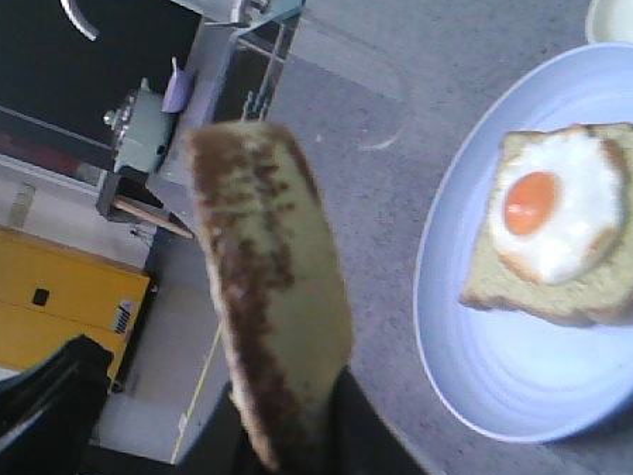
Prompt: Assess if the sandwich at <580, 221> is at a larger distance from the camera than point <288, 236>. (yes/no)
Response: Yes.

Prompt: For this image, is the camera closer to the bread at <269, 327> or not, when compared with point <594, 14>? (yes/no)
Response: Yes.

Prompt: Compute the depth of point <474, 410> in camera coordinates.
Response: Around 15.9 in.

